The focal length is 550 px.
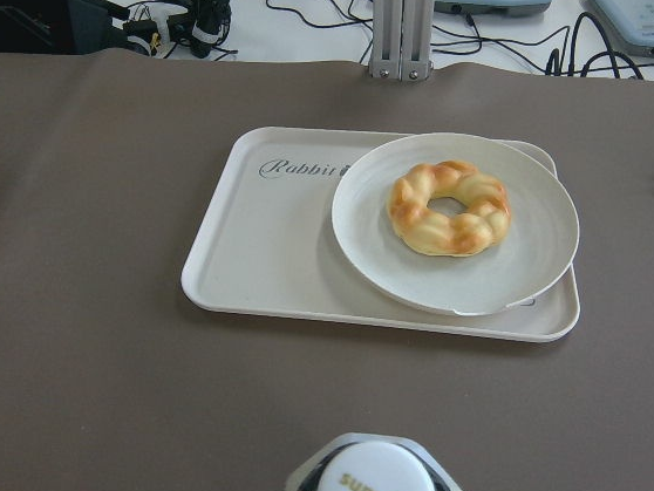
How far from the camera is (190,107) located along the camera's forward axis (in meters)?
0.605

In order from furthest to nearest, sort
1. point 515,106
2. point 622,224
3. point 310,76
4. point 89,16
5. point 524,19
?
point 524,19 > point 89,16 > point 310,76 > point 515,106 > point 622,224

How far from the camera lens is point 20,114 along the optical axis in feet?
2.008

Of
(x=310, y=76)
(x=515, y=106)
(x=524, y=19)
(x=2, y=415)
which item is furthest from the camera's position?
(x=524, y=19)

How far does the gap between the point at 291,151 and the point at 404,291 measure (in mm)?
203

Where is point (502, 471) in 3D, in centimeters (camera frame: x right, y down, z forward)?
(11.0, 14.2, 33.7)

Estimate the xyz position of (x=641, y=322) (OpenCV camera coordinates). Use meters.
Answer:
(0.235, 0.058, 0.400)

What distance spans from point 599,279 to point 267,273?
0.266 meters

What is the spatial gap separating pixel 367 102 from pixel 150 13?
0.589 m

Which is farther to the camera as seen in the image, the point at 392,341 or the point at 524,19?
the point at 524,19

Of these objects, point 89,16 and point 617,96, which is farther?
point 89,16

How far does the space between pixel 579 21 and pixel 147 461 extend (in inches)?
35.45

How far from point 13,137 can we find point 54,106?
0.196ft

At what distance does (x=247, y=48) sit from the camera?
892mm

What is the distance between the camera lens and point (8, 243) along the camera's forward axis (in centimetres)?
48.6

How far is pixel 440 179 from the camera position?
1.552 feet

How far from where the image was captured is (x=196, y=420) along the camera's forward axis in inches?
14.58

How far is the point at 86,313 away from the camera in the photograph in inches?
17.04

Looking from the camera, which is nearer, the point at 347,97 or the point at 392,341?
the point at 392,341

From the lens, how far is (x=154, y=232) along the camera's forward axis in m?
0.486

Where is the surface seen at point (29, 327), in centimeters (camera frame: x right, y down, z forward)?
(-22.9, 6.3, 42.7)

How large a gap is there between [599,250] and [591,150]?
13.0 centimetres

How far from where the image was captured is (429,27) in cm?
56.7
